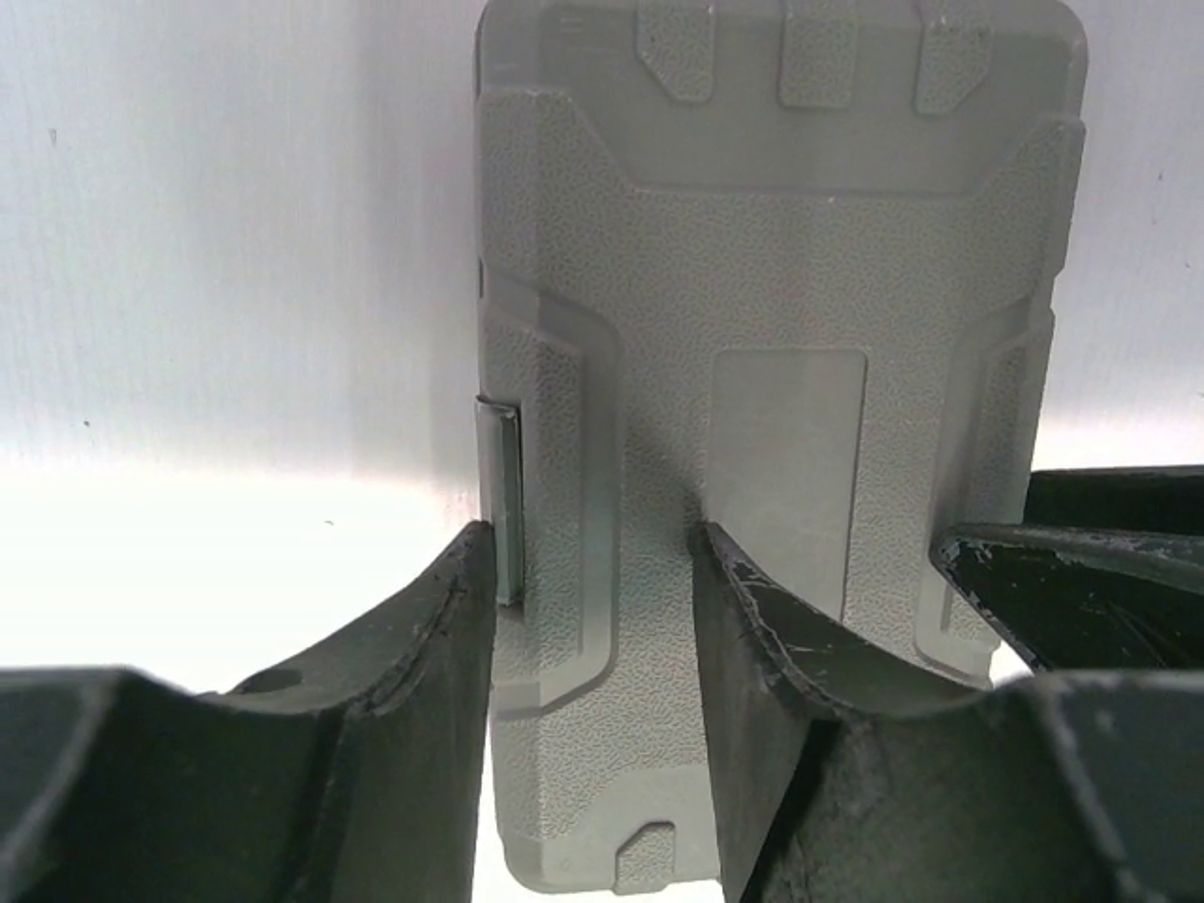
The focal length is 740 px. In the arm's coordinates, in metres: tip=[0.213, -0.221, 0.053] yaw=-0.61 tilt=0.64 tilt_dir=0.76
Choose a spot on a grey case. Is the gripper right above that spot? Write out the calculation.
Grey case: pixel (791, 245)
Spot straight below the gripper: (596, 544)
Error right in the image ~ 0.036 m
Error up in the image ~ 0.058 m
Image right, in the arm's axes = (cos(yaw), sin(yaw)) = (cos(-0.61), sin(-0.61)) = (0.820, -0.573)
Image up, in the arm's axes = (-sin(yaw), cos(yaw)) = (0.573, 0.820)
Move = error right * image right + error up * image up = 0.036 * (0.820, -0.573) + 0.058 * (0.573, 0.820) = (0.063, 0.027) m
Target = tip + move = (0.213, -0.221) + (0.063, 0.027) = (0.276, -0.194) m
Distance to move = sqrt(0.063**2 + 0.027**2) = 0.069 m
Lined up (within 0.02 m)? 0.069 >= 0.02, so no
